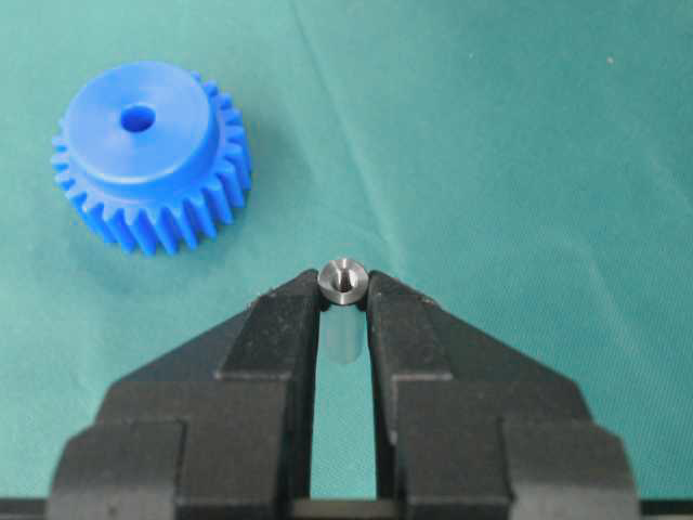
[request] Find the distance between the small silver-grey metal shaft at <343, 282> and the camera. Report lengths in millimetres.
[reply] 143 mm
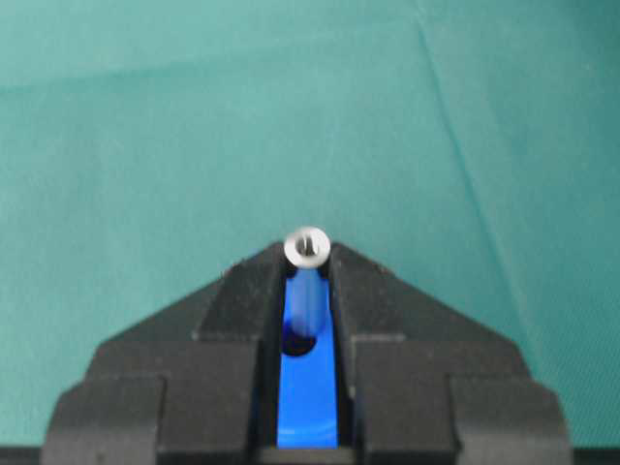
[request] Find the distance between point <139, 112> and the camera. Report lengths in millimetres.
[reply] 295 mm
